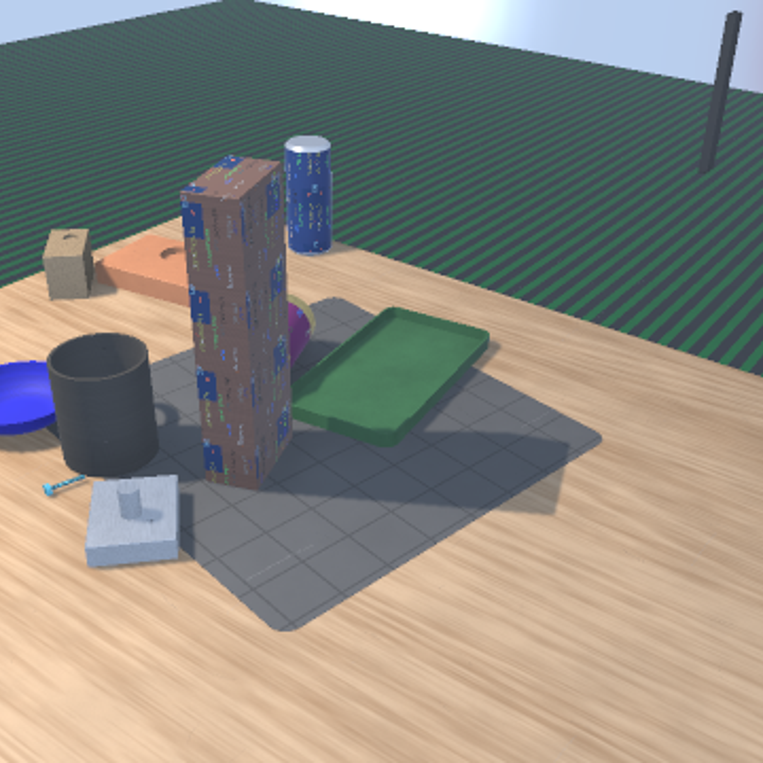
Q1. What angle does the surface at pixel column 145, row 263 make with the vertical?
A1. ~89°

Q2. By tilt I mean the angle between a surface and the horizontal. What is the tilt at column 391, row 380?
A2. ~0°

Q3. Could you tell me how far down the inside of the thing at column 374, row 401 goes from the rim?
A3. ~12 mm

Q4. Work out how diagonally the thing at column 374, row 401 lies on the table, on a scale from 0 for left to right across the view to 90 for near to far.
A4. ~61°

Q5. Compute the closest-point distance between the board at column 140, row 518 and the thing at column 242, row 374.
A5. ~24 mm

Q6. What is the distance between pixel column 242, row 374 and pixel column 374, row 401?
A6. ~198 mm

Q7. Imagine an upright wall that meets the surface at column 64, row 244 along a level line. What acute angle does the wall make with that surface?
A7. ~89°

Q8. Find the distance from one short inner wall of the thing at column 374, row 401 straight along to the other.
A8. ~216 mm

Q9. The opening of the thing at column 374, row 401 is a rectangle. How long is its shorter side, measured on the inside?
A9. ~116 mm

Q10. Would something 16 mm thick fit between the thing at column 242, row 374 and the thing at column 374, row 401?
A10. yes

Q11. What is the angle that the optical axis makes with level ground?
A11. ~31°

